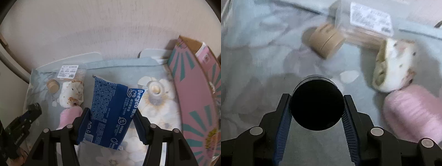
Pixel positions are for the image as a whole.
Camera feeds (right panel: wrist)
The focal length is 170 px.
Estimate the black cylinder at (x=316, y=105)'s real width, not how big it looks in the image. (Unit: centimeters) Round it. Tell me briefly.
To fit around the black cylinder at (x=316, y=105), the fingers should spread 4 centimeters.

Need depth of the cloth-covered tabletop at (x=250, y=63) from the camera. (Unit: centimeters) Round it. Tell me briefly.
Seen from the camera, the cloth-covered tabletop at (x=250, y=63) lies at a depth of 20 centimeters.

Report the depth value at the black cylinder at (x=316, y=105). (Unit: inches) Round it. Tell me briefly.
Along the camera's viewing axis, the black cylinder at (x=316, y=105) is 4 inches out.

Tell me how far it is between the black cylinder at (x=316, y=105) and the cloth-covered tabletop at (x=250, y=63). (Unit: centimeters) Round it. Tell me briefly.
distance from the black cylinder at (x=316, y=105) to the cloth-covered tabletop at (x=250, y=63) is roughly 12 centimeters

